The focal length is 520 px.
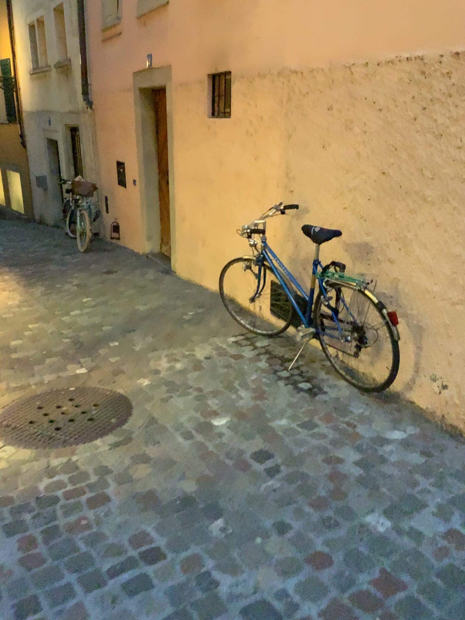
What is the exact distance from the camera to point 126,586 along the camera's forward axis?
1.63m

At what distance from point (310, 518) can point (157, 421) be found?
1.05 metres

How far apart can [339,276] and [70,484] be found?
1.73 meters

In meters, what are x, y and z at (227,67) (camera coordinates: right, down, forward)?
(-0.03, -1.98, 4.34)

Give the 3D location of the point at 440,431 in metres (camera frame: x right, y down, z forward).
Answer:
(1.05, 0.64, 2.58)

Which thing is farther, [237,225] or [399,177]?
[237,225]

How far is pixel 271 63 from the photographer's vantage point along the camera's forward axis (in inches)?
146

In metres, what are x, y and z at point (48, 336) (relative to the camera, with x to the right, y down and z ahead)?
(-1.43, 0.26, 4.05)

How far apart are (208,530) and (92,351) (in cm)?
213

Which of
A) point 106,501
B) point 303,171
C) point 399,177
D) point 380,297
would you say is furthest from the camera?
point 303,171

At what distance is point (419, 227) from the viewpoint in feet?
8.57

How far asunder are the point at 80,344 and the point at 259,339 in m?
1.35

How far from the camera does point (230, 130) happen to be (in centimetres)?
441

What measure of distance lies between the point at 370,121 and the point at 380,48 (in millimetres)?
362

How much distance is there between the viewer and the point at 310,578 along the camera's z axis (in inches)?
66.0

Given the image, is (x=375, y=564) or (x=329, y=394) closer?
(x=375, y=564)

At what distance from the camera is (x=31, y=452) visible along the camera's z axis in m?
2.40

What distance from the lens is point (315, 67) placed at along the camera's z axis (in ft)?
10.7

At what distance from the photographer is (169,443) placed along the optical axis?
2.51 m

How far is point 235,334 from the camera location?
403 centimetres

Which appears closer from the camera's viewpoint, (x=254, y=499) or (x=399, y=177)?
(x=254, y=499)

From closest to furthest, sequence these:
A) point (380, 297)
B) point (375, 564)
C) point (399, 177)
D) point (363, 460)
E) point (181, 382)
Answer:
point (375, 564) → point (363, 460) → point (399, 177) → point (380, 297) → point (181, 382)

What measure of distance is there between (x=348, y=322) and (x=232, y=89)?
2327 millimetres
